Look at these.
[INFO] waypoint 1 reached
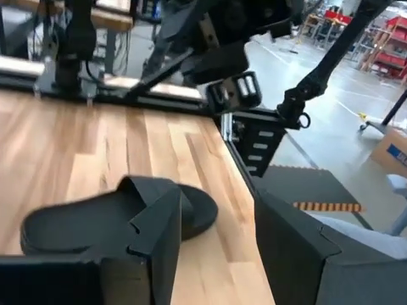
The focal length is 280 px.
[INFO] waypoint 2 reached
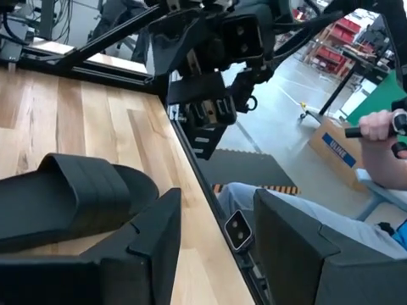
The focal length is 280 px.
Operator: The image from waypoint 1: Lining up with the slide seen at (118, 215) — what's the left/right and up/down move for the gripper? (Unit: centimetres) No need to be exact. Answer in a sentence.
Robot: Move 11 cm to the left and 14 cm down to align with the slide seen at (118, 215).
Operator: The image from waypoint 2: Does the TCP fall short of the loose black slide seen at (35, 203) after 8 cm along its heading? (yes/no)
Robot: yes
